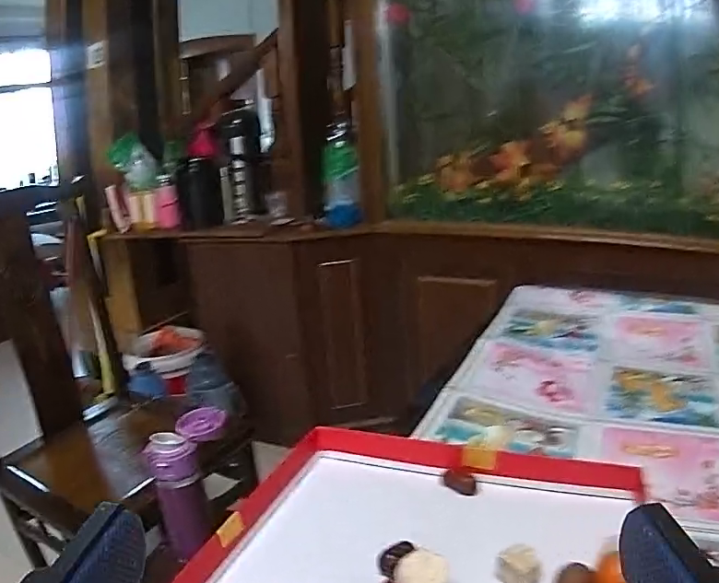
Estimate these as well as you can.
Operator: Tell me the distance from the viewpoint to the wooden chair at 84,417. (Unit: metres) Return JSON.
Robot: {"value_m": 1.10}
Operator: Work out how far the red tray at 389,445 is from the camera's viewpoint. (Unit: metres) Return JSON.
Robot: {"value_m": 0.43}
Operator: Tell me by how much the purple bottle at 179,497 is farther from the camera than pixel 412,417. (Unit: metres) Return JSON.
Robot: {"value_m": 0.10}
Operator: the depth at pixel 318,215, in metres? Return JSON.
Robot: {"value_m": 1.78}
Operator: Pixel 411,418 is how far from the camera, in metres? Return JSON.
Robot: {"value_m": 0.52}
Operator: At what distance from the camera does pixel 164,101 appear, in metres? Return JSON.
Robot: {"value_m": 2.15}
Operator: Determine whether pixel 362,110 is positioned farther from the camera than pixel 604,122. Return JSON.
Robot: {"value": true}
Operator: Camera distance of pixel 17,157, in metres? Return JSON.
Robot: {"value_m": 4.11}
